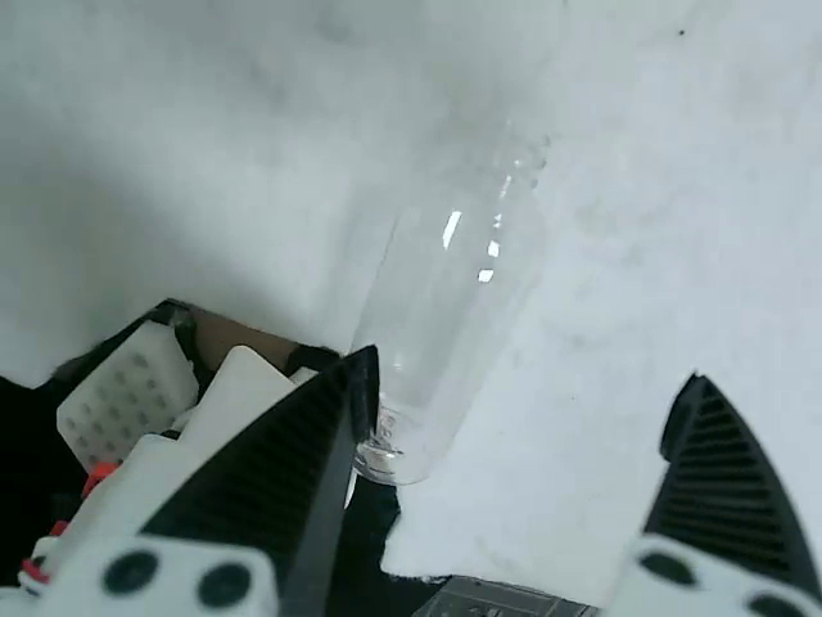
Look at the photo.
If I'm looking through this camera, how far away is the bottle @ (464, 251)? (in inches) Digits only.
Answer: 7.2
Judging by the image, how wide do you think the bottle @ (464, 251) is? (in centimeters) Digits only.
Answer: 4.7
